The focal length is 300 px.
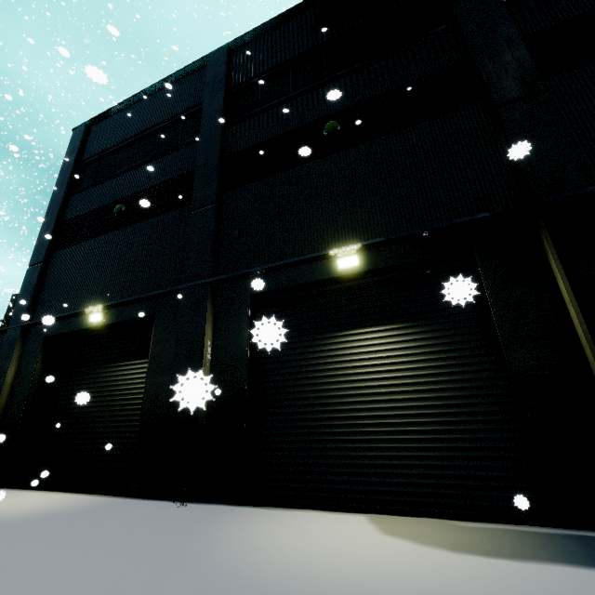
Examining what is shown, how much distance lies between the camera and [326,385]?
6.24 meters

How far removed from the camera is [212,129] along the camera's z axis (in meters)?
9.97

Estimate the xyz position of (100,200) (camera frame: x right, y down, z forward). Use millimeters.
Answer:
(-7714, -3812, 11672)

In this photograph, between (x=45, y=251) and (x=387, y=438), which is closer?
(x=387, y=438)

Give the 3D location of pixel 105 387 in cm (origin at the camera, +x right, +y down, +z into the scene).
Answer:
(-561, 262, 869)

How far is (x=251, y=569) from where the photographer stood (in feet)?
10.5

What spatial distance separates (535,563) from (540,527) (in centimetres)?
127

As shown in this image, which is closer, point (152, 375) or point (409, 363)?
point (409, 363)

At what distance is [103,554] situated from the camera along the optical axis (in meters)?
3.72

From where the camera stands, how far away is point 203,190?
9094mm

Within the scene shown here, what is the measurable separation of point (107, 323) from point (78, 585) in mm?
7373

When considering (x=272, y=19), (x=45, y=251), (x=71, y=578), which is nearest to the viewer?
(x=71, y=578)

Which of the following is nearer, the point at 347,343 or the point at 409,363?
the point at 409,363

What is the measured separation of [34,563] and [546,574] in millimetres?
5580

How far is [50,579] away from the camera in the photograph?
3.15 m

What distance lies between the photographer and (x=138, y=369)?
8430 mm

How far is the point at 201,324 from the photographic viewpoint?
737 cm

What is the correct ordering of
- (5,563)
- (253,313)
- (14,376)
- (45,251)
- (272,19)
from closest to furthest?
(5,563) → (253,313) → (14,376) → (272,19) → (45,251)

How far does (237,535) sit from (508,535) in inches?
139

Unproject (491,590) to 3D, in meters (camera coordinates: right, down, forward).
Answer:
(1.71, 2.59, 2.63)

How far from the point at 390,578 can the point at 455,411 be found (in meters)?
3.07

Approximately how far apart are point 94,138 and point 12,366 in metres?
10.4

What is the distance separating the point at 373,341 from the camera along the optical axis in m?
6.17
